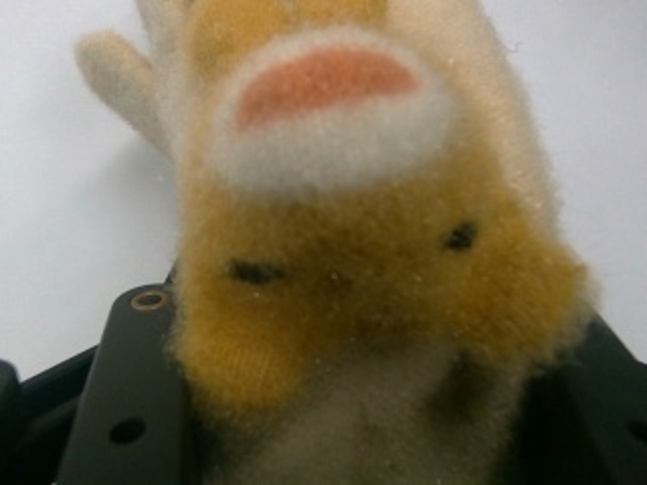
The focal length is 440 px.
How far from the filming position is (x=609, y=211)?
168mm

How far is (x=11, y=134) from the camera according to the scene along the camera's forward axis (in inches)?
6.04

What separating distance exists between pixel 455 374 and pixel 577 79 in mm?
167

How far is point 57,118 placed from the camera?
15.7 cm

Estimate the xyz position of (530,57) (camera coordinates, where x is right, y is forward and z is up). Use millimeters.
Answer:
(83, 181, 75)

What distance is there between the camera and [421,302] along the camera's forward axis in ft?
0.192

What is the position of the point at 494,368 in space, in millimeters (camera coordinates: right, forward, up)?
(24, 62, -18)

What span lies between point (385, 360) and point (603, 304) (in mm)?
132

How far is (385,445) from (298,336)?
2.2cm

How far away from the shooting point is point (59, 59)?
163 millimetres

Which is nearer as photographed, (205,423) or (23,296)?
(205,423)

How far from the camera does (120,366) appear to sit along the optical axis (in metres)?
0.064

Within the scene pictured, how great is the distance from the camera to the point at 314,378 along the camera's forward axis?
0.062 metres

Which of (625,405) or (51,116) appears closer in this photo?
(625,405)

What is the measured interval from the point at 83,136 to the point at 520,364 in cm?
15.9

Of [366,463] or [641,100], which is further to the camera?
[641,100]

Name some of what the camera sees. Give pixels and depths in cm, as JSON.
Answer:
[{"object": "fuzzy glove", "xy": [356, 251], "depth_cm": 5.5}]

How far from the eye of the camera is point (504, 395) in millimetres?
64
